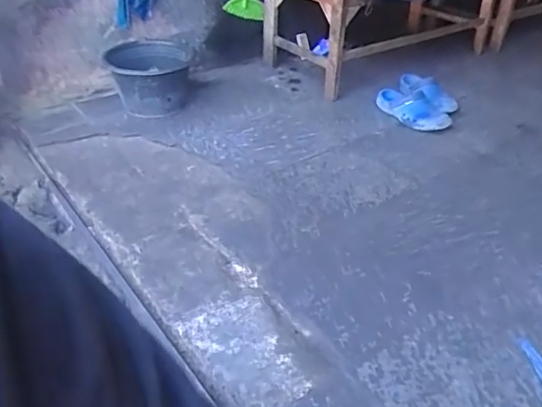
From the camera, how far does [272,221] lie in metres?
1.31

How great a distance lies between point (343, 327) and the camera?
1013 mm

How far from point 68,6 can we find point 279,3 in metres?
0.78

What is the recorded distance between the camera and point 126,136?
1.64m

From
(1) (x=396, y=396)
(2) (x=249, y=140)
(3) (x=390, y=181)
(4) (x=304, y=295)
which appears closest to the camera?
(1) (x=396, y=396)

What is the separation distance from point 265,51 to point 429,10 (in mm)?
877

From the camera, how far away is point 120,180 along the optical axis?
143.5cm

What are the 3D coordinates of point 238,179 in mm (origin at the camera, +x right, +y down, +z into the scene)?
(-93, -67, 1446)

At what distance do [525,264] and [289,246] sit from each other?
53.9cm

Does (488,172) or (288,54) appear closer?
(488,172)

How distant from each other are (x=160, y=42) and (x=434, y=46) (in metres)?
1.10

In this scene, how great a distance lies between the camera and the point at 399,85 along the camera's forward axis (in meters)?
1.90

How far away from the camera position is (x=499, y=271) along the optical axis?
1150 millimetres

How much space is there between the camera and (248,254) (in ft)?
4.00

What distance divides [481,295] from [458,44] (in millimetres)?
1439

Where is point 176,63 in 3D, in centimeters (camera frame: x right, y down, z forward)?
(-32.9, -48.5, 177.5)

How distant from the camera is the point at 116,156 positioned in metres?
1.56

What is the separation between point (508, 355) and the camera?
0.97 m

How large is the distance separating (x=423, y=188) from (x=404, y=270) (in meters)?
0.35

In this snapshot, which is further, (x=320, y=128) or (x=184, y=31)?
(x=184, y=31)

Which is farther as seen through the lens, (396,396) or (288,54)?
(288,54)

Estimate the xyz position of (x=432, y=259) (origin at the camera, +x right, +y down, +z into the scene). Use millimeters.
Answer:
(374, 130, 1184)

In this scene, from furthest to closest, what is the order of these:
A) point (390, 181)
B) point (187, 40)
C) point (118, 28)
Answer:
point (187, 40)
point (118, 28)
point (390, 181)
